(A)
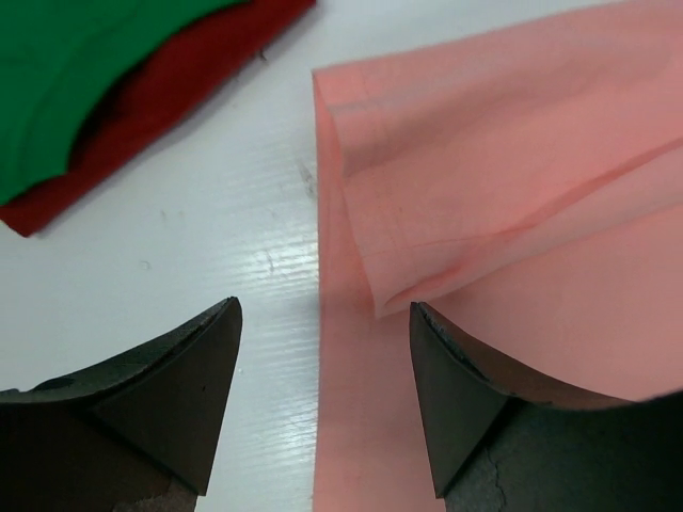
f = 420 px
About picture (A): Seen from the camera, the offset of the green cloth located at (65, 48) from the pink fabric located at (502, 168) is 0.21 m to the left, 0.05 m up and 0.03 m back.
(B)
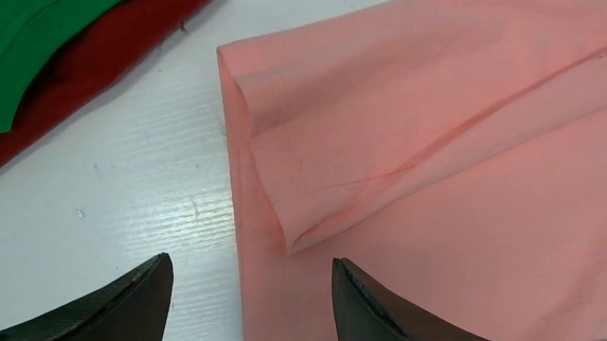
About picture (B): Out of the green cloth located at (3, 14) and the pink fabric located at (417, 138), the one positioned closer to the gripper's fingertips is the pink fabric.
